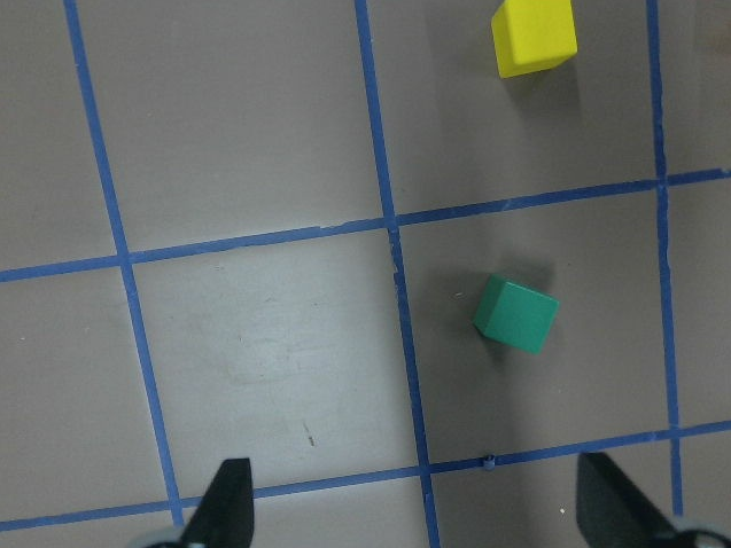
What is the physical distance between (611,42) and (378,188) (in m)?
0.228

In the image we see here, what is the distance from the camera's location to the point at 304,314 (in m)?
0.491

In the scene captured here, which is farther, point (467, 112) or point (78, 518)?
point (78, 518)

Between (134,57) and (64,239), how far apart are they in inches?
6.61

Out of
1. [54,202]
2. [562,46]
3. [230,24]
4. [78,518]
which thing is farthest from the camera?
[78,518]

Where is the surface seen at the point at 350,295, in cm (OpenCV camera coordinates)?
(-1.3, 1.9, 48.7)

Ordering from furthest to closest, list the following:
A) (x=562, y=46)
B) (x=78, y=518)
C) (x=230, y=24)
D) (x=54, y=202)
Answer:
(x=78, y=518) → (x=54, y=202) → (x=230, y=24) → (x=562, y=46)

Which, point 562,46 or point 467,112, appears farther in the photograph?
point 467,112

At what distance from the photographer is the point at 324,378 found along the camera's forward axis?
19.86 inches

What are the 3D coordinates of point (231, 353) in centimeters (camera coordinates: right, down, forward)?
(-12.4, 7.4, 49.9)

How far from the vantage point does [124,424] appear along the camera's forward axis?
20.20 inches

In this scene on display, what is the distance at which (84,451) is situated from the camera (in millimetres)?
518

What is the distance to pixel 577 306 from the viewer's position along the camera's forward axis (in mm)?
492

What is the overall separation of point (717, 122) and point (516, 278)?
0.711ft

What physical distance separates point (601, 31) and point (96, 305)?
0.497 meters

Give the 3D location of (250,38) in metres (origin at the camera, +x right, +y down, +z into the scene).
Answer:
(-0.094, -0.193, 0.440)

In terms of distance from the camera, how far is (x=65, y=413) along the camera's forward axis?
0.510m

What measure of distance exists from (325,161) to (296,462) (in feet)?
0.947

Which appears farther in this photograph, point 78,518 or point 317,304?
point 78,518

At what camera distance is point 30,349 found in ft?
1.629

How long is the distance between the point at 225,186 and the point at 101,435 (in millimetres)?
268

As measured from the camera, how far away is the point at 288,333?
49.5 centimetres

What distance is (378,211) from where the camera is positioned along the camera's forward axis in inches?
18.58
